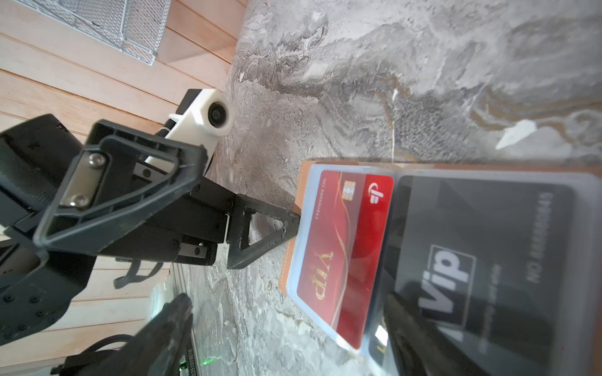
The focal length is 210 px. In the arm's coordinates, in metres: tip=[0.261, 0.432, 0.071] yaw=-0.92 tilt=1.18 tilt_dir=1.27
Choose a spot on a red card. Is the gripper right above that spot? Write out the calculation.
Red card: at (345, 235)
Spot straight below the gripper: (348, 298)
Gap right in the picture ~ 0.003 m
Gap up in the picture ~ 0.033 m
Picture right, in the arm's axes = (cos(yaw), sin(yaw)) = (cos(-0.92), sin(-0.92)) = (0.606, -0.796)
Picture up, in the arm's axes = (-sin(yaw), cos(yaw)) = (0.796, 0.606)
Move = gap right * picture right + gap up * picture up = 0.003 * (0.606, -0.796) + 0.033 * (0.796, 0.606) = (0.028, 0.018) m
New position = tip + move = (0.261, 0.432) + (0.028, 0.018) = (0.289, 0.450) m
Distance to move = sqrt(0.028**2 + 0.018**2) = 0.033 m
Lined up (within 0.02 m)? 0.033 >= 0.02, so no
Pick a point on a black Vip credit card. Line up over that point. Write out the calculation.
Black Vip credit card: at (473, 257)
Spot straight below the gripper: (348, 298)
Gap right in the picture ~ 0.061 m
Gap up in the picture ~ 0.018 m
Picture right, in the arm's axes = (cos(yaw), sin(yaw)) = (cos(-0.92), sin(-0.92)) = (0.606, -0.796)
Picture up, in the arm's axes = (-sin(yaw), cos(yaw)) = (0.796, 0.606)
Move = gap right * picture right + gap up * picture up = 0.061 * (0.606, -0.796) + 0.018 * (0.796, 0.606) = (0.051, -0.038) m
New position = tip + move = (0.261, 0.432) + (0.051, -0.038) = (0.312, 0.394) m
Distance to move = sqrt(0.051**2 + (-0.038)**2) = 0.064 m
Lined up before moving (within 0.02 m)? 0.064 >= 0.02, so no
